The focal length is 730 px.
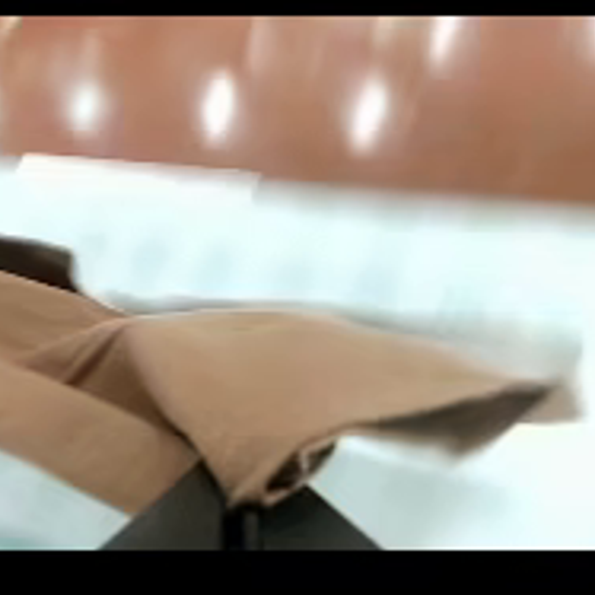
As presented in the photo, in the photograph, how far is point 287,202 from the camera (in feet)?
2.26

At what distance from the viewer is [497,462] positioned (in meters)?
0.57

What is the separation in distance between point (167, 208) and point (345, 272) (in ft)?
0.65

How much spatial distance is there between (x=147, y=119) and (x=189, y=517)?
0.67 metres

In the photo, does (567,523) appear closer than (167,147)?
Yes

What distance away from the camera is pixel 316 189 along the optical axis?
0.69 m

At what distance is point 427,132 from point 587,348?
0.748ft

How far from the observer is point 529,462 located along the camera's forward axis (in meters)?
0.56

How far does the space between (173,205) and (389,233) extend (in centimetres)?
21.9

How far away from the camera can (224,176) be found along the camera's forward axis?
0.72 metres

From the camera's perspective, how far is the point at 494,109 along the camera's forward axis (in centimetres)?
64.5

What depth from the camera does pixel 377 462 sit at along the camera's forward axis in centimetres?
58.4

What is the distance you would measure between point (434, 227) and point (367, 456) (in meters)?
0.20

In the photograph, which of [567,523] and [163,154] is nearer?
[567,523]

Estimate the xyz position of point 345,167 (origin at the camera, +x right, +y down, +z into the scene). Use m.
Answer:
(0.043, -0.119, 0.679)

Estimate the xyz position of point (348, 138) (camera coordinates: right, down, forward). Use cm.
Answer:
(4.6, -14.6, 68.3)

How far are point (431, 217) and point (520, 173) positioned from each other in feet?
0.26

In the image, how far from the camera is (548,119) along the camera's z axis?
630 millimetres

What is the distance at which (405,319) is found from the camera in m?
0.62

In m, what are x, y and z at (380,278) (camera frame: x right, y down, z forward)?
(0.071, -0.016, 0.641)
